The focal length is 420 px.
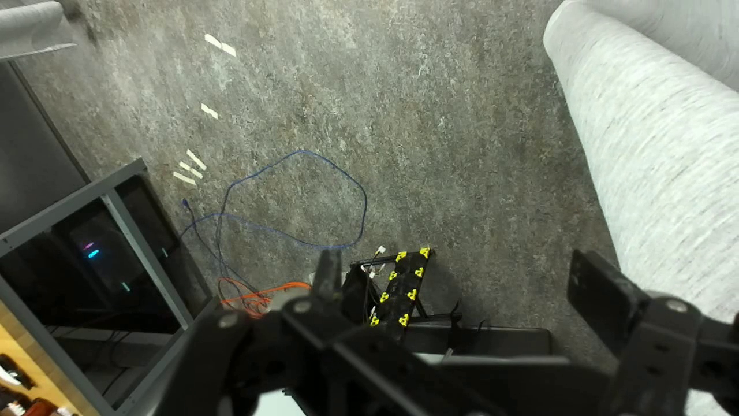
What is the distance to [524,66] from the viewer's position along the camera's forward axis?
48.57 inches

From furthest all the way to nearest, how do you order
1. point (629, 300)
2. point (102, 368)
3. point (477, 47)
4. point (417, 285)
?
point (102, 368), point (417, 285), point (477, 47), point (629, 300)

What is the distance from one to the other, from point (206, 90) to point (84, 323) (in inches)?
62.84

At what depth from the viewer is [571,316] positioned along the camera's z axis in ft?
5.376

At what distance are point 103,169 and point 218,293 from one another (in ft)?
2.809

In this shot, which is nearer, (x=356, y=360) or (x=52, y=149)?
(x=356, y=360)

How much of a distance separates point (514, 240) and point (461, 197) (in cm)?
25.1

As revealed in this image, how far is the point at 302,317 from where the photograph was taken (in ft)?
0.361

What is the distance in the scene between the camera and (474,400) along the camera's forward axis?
7.3 cm

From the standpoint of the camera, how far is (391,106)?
1.435 metres

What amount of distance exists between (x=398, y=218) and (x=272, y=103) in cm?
64.4

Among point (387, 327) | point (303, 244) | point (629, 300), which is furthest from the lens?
point (303, 244)

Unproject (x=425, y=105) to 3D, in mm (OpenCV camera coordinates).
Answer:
(178, -341, 1394)

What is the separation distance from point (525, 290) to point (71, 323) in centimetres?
235.4

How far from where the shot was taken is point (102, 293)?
1901 millimetres

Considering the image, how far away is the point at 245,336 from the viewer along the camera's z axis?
0.344 ft

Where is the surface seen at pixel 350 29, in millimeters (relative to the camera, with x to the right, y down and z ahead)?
(-66, -568, 1343)

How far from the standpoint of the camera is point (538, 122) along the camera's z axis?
1.302m

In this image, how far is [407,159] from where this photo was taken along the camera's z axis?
1.520 meters

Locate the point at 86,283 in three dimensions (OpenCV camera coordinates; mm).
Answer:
(-1269, 334, 1890)

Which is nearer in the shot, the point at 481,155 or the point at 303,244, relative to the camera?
the point at 481,155

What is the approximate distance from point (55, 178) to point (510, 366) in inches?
105.95
